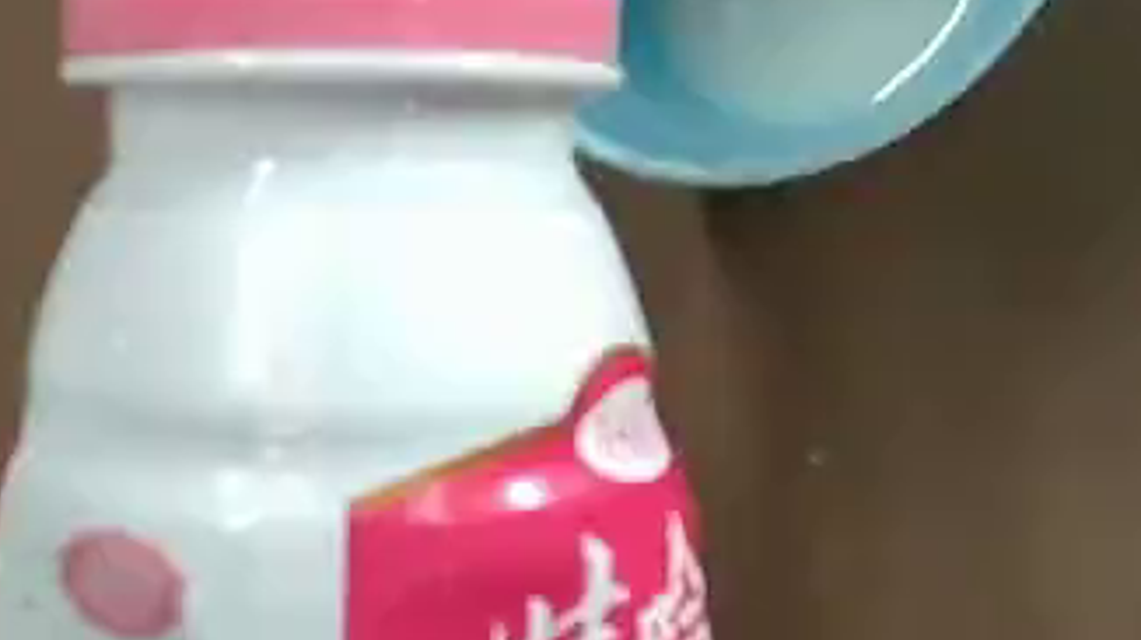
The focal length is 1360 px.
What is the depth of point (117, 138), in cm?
9.6
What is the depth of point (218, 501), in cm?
8.5
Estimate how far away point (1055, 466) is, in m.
0.216
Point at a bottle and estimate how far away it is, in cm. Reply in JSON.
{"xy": [341, 585], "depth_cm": 8.3}
